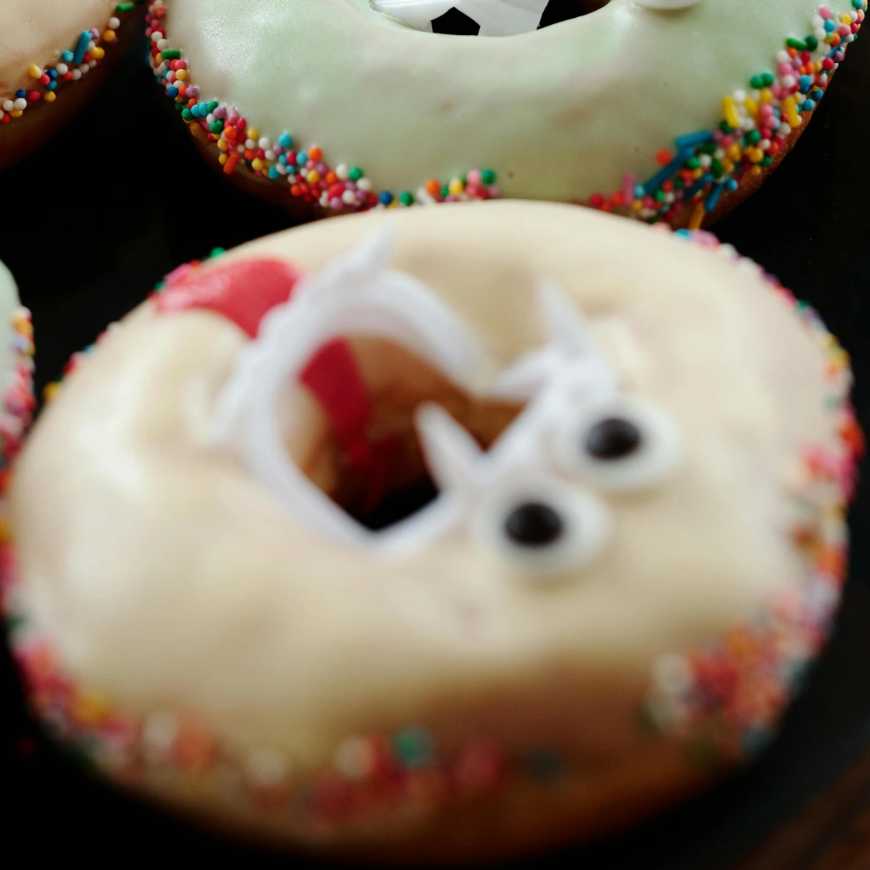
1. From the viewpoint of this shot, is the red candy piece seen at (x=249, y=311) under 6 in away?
no
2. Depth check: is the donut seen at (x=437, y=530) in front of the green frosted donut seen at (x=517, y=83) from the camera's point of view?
yes
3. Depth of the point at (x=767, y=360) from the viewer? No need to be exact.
around 12 in
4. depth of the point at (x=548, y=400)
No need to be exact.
around 12 in
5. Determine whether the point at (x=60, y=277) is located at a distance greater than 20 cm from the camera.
yes
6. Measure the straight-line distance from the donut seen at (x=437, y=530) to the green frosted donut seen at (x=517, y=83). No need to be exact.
around 3 in
